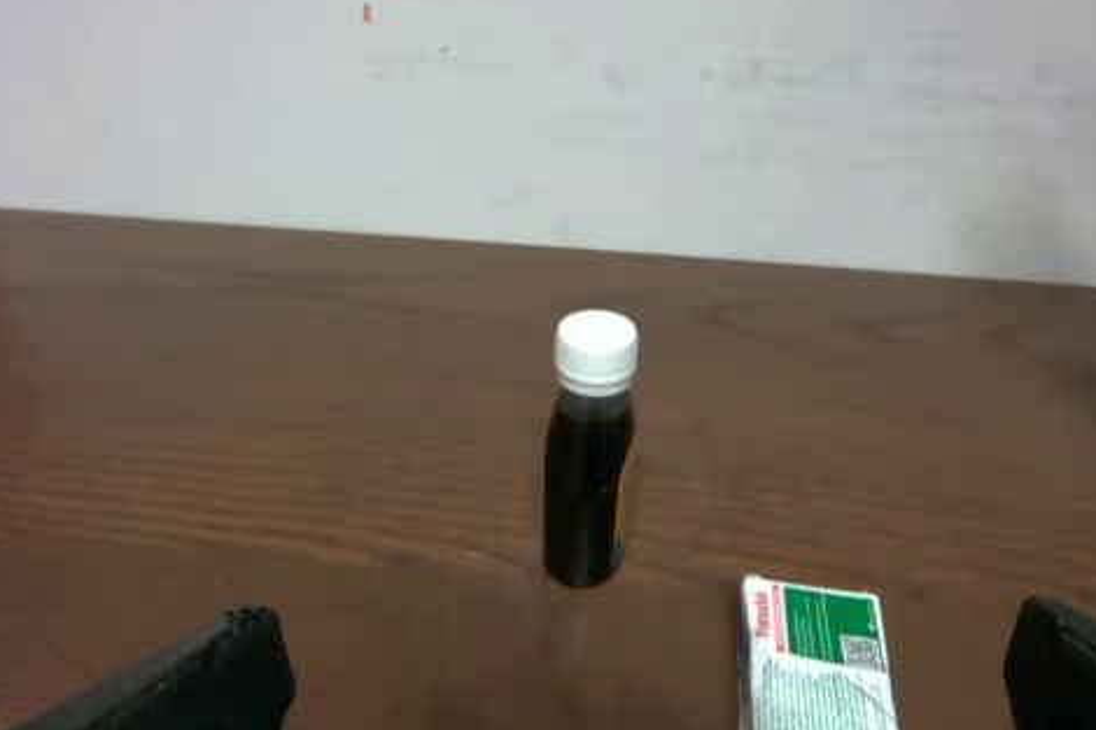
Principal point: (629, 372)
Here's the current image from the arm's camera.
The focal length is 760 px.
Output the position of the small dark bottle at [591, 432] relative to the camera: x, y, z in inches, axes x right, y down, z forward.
(-0.6, 0.9, 11.0)
